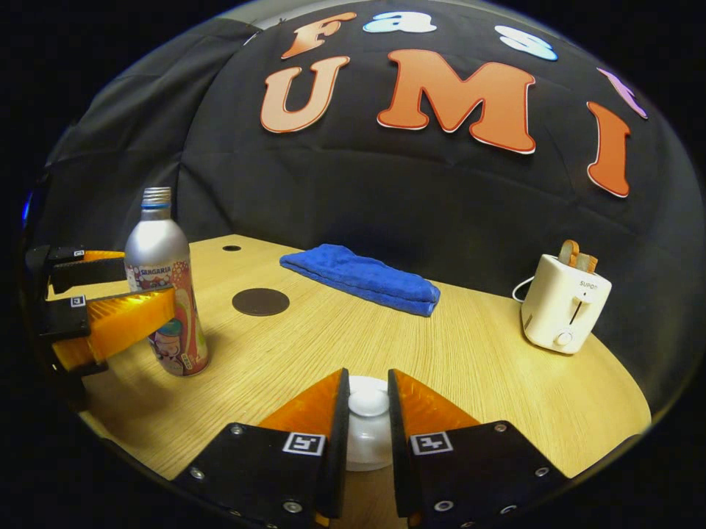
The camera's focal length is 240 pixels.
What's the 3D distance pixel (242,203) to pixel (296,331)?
About 21.6in.
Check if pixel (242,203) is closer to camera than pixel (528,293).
No.
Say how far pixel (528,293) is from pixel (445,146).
About 17.0in.
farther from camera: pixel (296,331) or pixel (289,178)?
Pixel (289,178).
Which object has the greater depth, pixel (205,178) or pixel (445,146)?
Pixel (205,178).
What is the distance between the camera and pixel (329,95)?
About 18.6in.
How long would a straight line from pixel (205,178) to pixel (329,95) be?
About 18.1in.
